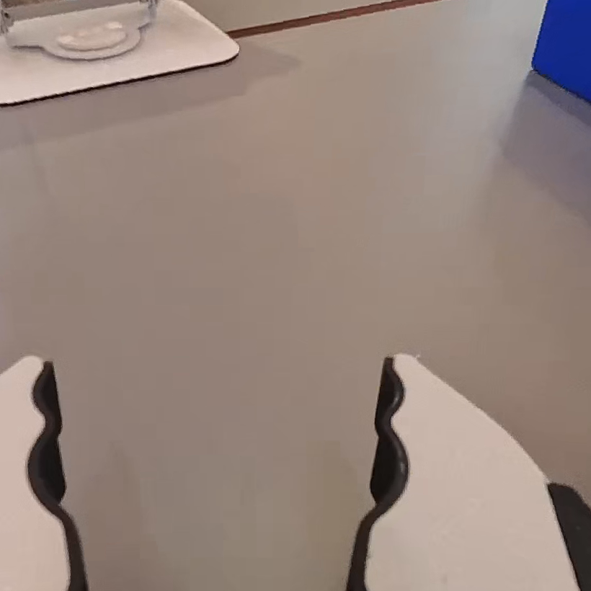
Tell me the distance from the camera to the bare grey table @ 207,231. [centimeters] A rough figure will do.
35 cm

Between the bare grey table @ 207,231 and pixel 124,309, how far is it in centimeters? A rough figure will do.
8 cm

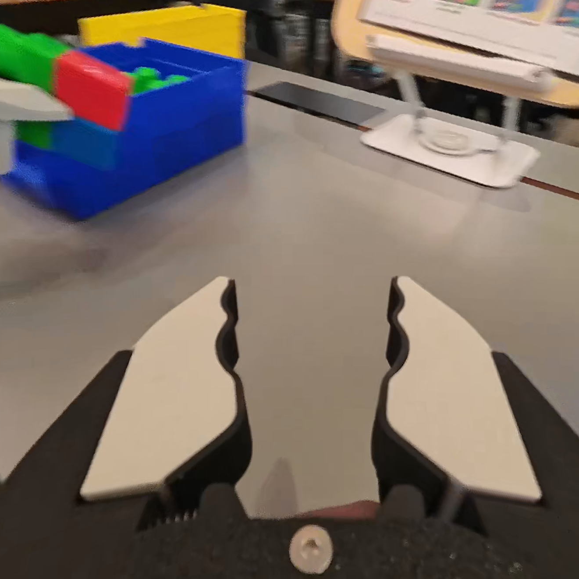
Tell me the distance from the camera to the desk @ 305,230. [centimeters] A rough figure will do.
39 cm

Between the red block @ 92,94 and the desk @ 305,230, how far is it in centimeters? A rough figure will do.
21 cm

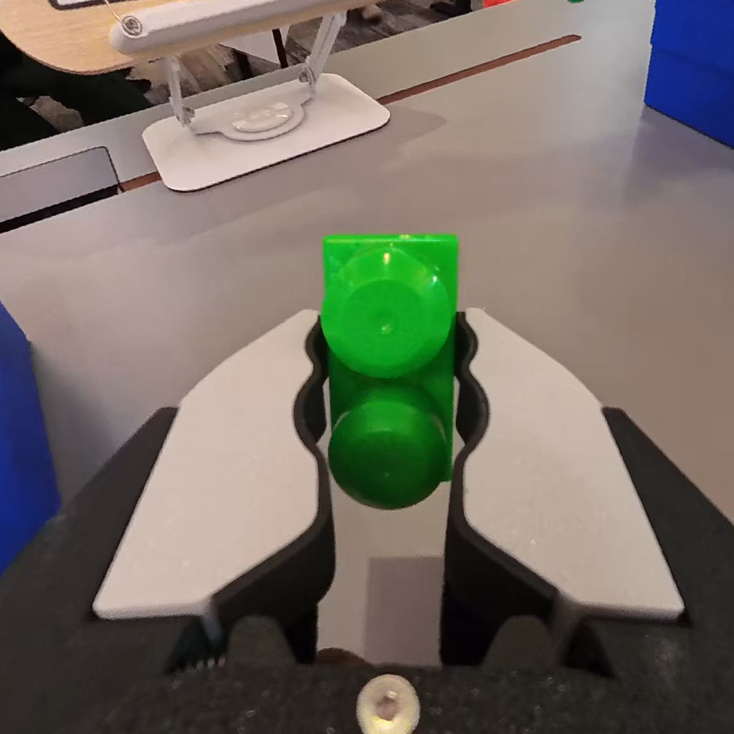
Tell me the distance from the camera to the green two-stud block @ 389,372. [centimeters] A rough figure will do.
10 cm

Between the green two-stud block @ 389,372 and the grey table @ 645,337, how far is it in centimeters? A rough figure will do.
24 cm

